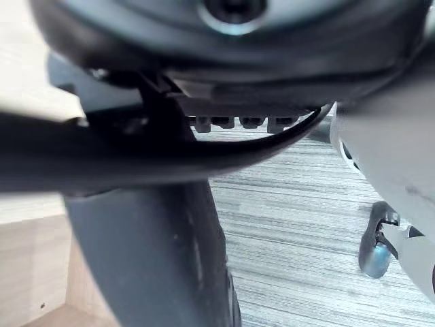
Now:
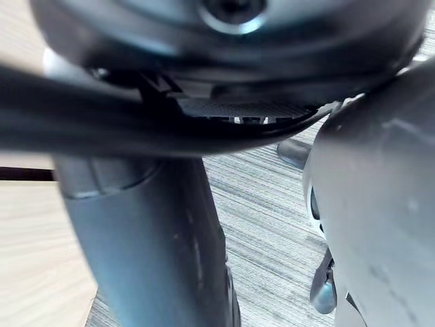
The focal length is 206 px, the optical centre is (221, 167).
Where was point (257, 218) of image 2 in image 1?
[303, 203]
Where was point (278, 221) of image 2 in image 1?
[324, 200]
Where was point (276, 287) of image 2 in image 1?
[343, 265]
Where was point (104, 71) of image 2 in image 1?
on the gripper
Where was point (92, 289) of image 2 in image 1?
hidden
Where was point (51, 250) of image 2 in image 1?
hidden
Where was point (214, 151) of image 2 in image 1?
on the gripper
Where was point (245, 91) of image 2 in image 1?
on the gripper
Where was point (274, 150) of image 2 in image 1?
hidden
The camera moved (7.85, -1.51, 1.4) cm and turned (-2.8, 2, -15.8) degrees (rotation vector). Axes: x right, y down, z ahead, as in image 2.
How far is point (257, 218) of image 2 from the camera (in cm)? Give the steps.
Same point in image 1: (303, 203)
Lens distortion: small
With the camera's turn undone = (303, 203) rotated by (2.8, -2, 15.8) degrees = (283, 212)
Shift in x = 283 − 257 = 26 px
Pixels from centre = 283 − 221 = 62 px
Depth = (focal length × move right − pixels from centre × move ahead) / shift = (206 × 7.85 − 62 × 1.4) / 26 = (1617.1 − 86.8) / 26 = 1530.3 / 26 = 58.9 cm
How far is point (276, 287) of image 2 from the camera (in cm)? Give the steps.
Same point in image 1: (343, 265)
Lens distortion: small
With the camera's turn undone = (343, 265) rotated by (2.8, -2, 15.8) degrees = (302, 279)
Shift in x = 302 − 276 = 26 px
Pixels from centre = 302 − 221 = 81 px
Depth = (focal length × move right − pixels from centre × move ahead) / shift = (206 × 7.85 − 81 × 1.4) / 26 = (1617.1 − 113.4) / 26 = 1503.7 / 26 = 57.8 cm
